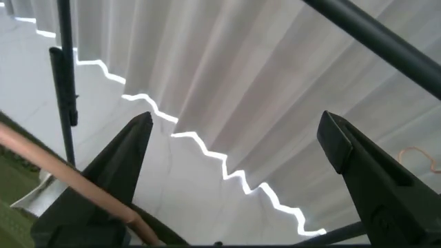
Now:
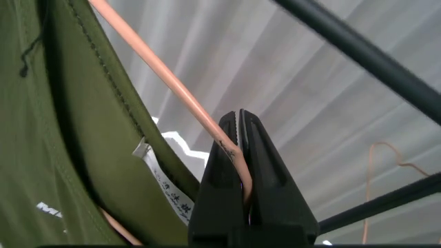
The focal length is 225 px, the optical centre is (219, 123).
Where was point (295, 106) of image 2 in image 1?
[318, 107]
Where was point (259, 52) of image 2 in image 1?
[283, 51]
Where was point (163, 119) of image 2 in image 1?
[183, 118]
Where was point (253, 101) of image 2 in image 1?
[274, 102]
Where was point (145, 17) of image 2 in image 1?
[169, 17]
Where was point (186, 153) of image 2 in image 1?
[204, 153]
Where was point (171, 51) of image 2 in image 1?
[193, 51]
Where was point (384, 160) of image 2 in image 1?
[414, 166]
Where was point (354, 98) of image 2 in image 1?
[383, 100]
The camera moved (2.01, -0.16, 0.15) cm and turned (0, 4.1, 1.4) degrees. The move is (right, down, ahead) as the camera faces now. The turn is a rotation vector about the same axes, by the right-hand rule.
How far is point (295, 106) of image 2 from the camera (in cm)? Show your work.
Same point in image 1: (318, 107)
Lens distortion: small
Without the rotation = (318, 107) rotated by (0, -4.1, -1.4) degrees = (299, 105)
Parallax in x = 299 - 295 = 4 px, too small to triangulate
Depth by eye ≈ 97.9 cm
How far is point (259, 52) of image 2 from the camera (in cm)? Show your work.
Same point in image 1: (283, 51)
Lens distortion: small
Without the rotation = (283, 51) rotated by (0, -4.1, -1.4) degrees = (264, 51)
Parallax in x = 264 - 259 = 5 px, too small to triangulate
Depth by eye ≈ 90.2 cm
